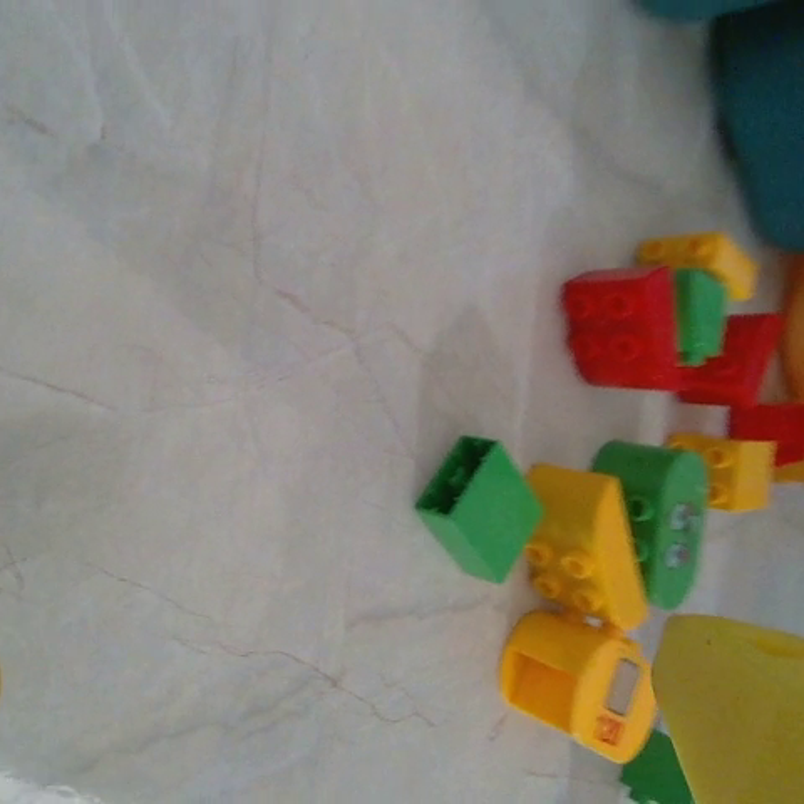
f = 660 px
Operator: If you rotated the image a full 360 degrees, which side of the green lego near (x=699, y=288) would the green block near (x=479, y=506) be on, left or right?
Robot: left
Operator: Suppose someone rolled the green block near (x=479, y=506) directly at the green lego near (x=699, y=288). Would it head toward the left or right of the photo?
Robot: right
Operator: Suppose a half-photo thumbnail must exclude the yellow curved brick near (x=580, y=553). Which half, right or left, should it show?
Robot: left
